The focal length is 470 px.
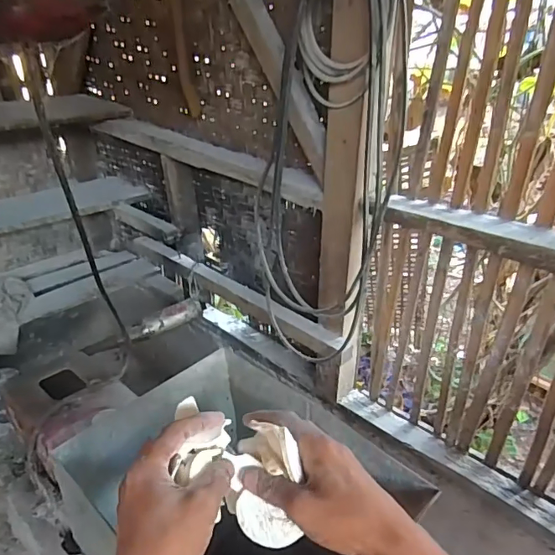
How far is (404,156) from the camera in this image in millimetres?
1091

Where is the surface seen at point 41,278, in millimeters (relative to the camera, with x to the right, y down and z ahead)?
(-907, 15, 1814)

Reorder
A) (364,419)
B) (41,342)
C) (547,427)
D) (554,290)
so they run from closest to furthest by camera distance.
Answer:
(554,290), (547,427), (364,419), (41,342)

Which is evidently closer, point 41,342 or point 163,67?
point 163,67

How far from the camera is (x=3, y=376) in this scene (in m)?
1.265

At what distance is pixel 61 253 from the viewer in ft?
6.826

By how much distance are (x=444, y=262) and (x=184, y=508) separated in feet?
2.979

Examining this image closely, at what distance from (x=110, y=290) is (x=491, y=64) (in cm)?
154.8

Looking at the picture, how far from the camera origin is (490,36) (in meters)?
0.880

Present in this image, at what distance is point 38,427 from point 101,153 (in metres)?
1.299

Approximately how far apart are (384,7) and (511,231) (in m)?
0.462

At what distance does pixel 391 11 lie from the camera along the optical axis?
34.77 inches

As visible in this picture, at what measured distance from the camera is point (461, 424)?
1.206 m

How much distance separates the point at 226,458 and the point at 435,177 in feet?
2.795

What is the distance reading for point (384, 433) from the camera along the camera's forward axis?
4.331 ft

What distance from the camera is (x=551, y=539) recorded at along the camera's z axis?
1.037 meters

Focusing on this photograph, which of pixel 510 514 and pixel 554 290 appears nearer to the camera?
pixel 554 290

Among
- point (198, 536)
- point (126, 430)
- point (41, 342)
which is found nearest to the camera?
point (198, 536)

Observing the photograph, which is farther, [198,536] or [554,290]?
[554,290]

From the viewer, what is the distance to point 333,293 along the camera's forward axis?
1.207 meters

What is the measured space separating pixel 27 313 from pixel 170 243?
1.912ft

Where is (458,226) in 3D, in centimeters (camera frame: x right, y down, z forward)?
(35.6, -9.4, 95.8)

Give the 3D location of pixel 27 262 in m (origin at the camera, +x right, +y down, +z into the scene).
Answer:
(-1.071, -0.051, 2.027)
